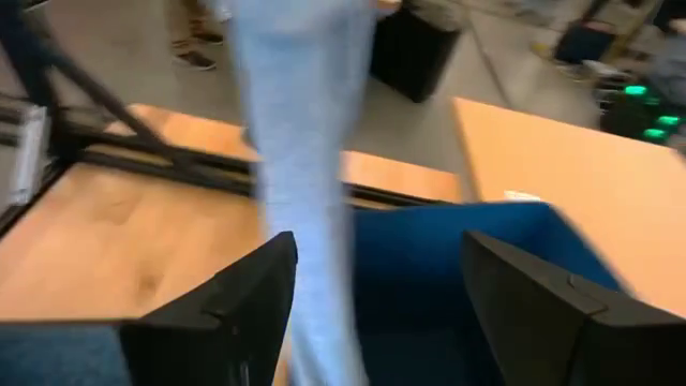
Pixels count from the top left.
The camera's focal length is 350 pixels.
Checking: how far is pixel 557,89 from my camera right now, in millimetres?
Roughly 3285 millimetres
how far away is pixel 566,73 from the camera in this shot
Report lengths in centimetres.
Roughly 359.1 centimetres
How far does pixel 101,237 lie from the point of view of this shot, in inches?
Roughly 21.2 inches
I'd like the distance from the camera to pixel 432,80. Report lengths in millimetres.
Roughly 2549 millimetres
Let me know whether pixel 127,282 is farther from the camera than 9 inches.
Yes
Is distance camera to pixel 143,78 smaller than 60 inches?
No
